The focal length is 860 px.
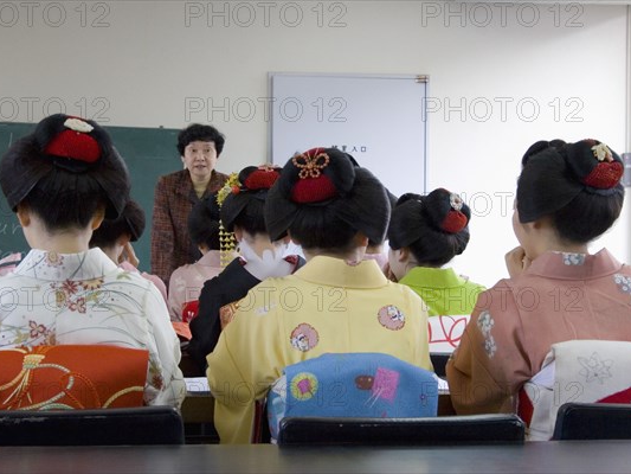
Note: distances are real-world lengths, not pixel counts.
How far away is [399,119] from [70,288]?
169 inches

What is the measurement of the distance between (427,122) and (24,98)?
261 centimetres

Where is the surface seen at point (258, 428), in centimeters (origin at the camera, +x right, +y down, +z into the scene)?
(-12, 39, 174)

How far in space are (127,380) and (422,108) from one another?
455 centimetres

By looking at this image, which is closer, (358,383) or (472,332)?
(358,383)

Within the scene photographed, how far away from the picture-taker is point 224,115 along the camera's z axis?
5.58 metres

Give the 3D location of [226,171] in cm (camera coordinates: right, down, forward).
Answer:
(-58, -43, 557)

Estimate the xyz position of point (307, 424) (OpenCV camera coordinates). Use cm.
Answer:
(-1, 22, 102)

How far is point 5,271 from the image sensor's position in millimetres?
1714

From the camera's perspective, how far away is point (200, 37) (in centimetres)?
554

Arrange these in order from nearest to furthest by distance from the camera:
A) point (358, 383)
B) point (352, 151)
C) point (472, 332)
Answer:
point (358, 383), point (472, 332), point (352, 151)

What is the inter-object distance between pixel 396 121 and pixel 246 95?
100 cm

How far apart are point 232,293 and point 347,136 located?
3407 millimetres

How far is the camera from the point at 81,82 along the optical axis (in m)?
5.39

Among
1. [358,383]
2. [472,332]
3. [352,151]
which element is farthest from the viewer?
[352,151]

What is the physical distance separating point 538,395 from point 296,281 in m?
0.53

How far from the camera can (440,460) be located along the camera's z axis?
2.00 ft

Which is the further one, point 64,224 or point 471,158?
point 471,158

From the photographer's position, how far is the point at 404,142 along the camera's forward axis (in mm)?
5714

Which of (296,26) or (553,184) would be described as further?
(296,26)

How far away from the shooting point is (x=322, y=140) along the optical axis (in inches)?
221

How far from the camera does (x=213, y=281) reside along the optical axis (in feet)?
7.94

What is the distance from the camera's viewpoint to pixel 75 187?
1.62 metres
